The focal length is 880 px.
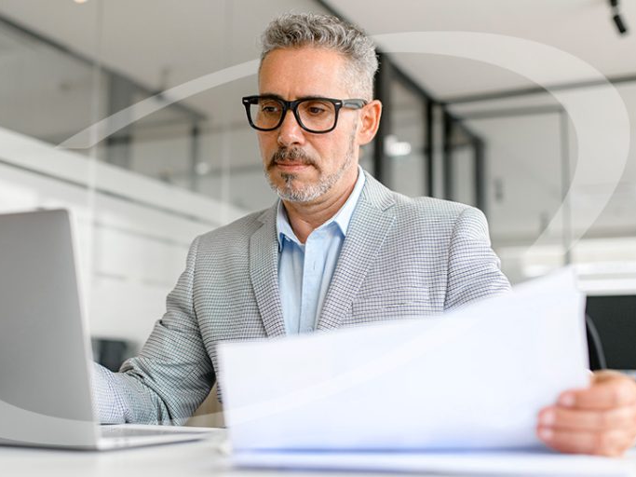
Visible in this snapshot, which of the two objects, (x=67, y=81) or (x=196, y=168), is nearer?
(x=67, y=81)

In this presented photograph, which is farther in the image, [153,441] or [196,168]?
[196,168]

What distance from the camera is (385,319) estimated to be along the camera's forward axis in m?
1.57

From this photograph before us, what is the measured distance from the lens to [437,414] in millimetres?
729

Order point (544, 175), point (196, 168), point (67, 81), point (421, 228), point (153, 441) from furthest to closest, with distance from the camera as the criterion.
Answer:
point (544, 175) → point (196, 168) → point (67, 81) → point (421, 228) → point (153, 441)

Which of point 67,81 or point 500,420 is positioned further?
point 67,81

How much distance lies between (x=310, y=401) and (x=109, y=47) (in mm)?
3259

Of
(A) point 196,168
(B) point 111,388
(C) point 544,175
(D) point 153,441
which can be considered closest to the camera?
(D) point 153,441

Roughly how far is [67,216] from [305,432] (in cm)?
31

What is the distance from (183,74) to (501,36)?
2755mm

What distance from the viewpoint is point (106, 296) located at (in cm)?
352

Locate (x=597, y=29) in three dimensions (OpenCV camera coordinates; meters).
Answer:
(1.84, -1.38, 5.93)

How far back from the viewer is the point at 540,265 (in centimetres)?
683

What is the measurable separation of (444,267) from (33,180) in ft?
6.93

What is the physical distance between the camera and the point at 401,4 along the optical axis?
18.3 ft

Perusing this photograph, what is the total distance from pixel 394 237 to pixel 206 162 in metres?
2.85

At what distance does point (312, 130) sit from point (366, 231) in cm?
22

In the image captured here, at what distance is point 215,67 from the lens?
177 inches

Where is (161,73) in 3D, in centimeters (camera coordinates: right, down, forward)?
(-73, -77, 405)

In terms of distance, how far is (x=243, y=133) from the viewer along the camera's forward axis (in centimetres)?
473

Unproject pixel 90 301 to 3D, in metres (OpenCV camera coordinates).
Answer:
(-0.90, 0.25, 3.44)

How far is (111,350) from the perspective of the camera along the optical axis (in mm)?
3601

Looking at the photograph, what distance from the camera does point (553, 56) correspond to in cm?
650
